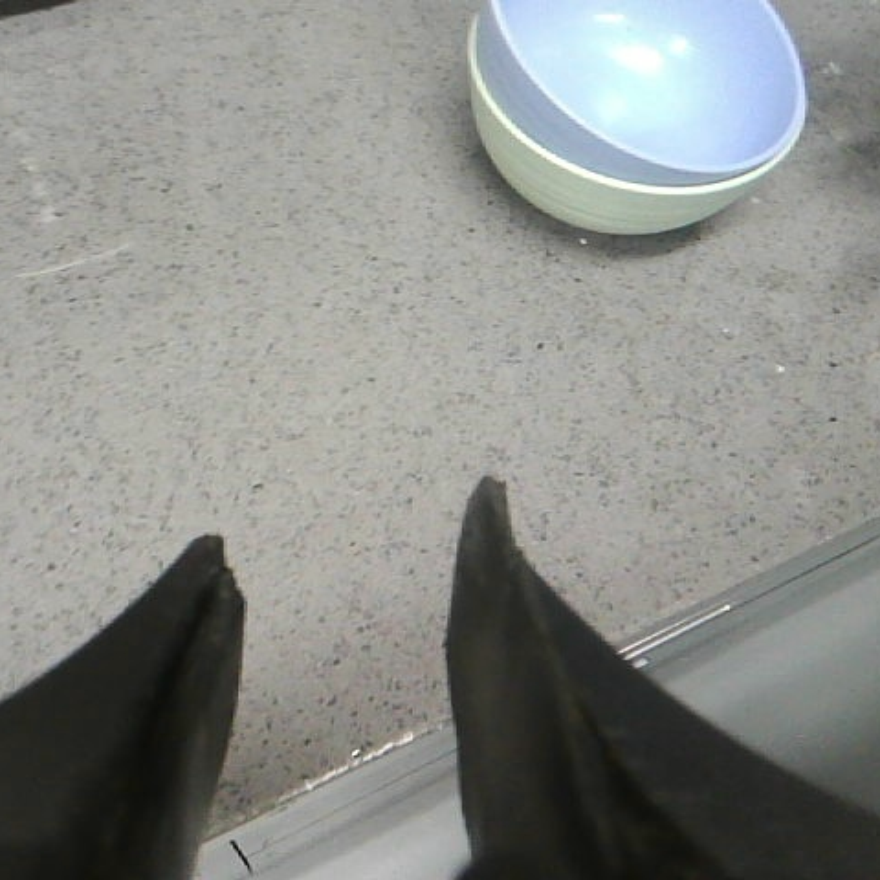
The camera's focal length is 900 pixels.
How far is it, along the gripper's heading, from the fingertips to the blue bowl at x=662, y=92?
33.2cm forward.
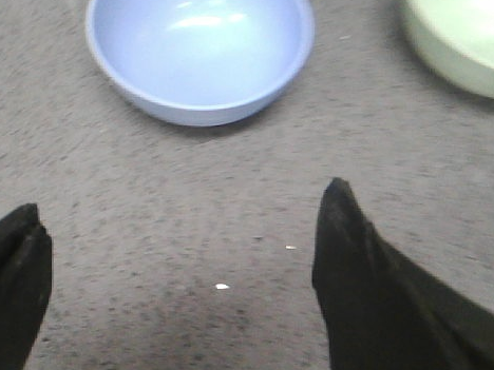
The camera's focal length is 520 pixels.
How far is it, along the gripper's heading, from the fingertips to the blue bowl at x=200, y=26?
26.8cm forward.
